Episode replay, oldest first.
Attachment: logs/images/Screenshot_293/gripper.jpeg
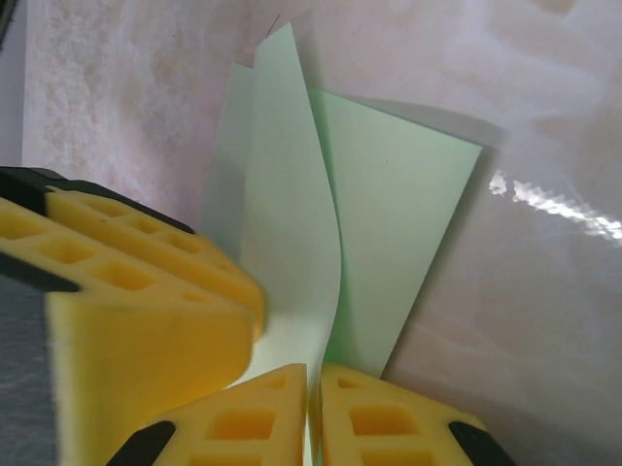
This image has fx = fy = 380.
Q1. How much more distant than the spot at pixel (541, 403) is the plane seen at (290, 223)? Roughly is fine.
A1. ~0.04 meters

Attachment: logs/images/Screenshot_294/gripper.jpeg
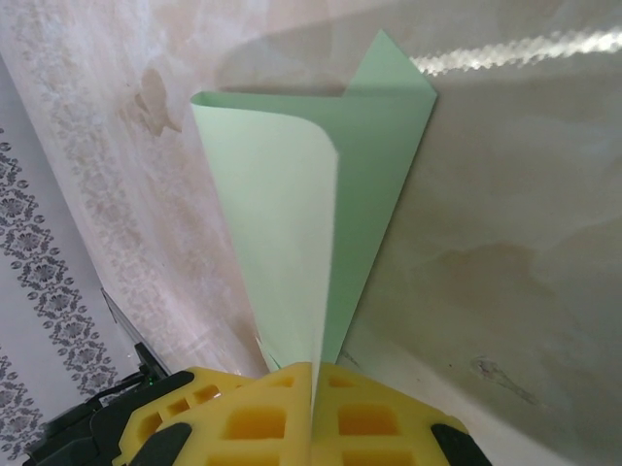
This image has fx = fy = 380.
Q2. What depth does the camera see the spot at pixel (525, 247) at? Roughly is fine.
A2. ~0.07 meters

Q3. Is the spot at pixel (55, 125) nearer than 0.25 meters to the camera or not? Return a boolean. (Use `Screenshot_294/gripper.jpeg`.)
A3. false

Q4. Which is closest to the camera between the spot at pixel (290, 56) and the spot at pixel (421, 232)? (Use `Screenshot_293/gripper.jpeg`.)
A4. the spot at pixel (421, 232)

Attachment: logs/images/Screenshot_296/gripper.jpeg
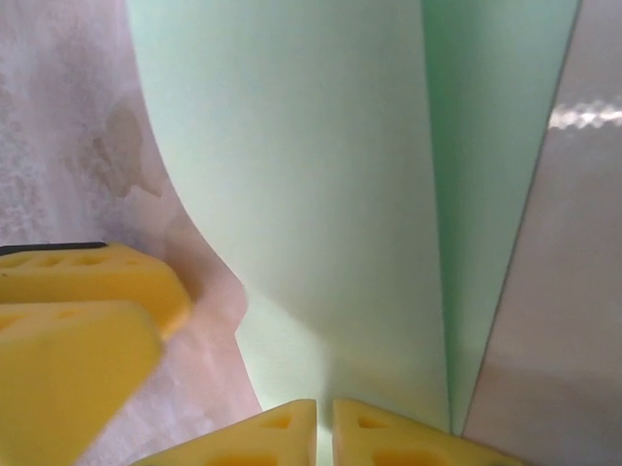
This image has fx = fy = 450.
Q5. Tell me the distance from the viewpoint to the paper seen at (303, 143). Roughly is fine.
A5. ~0.08 meters

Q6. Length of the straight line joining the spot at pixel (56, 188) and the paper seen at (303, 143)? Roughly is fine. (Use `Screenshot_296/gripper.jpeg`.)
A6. ~0.16 meters

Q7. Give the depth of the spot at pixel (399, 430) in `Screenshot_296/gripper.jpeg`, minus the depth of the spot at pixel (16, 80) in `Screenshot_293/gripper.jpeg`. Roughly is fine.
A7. -0.40 meters

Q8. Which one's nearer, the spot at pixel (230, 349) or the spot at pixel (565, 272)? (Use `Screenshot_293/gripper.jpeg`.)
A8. the spot at pixel (565, 272)

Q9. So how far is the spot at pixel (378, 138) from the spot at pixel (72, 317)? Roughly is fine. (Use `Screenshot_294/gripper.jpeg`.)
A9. ~0.73 meters

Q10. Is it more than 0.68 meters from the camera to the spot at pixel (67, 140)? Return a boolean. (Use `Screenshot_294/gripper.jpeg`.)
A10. false

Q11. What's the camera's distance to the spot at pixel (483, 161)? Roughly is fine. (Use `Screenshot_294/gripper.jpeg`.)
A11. ~0.07 meters

